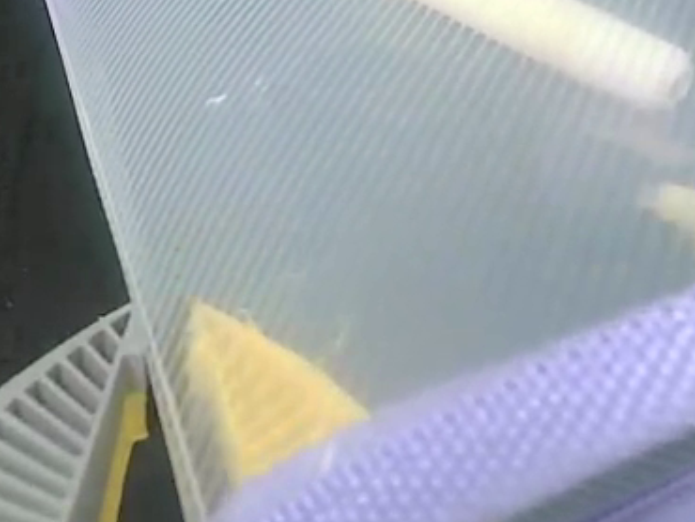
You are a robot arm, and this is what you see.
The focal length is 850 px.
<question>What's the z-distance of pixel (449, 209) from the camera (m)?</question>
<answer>Roughly 0.215 m.</answer>
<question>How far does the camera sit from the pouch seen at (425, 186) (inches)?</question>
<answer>Roughly 8.6 in.</answer>
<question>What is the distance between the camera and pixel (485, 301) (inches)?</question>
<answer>Roughly 7.8 in.</answer>
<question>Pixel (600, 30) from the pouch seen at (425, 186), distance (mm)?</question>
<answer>Roughly 69 mm.</answer>
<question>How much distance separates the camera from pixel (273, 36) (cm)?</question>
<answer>Roughly 23.7 cm.</answer>
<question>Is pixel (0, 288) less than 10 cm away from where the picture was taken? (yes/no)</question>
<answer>No.</answer>
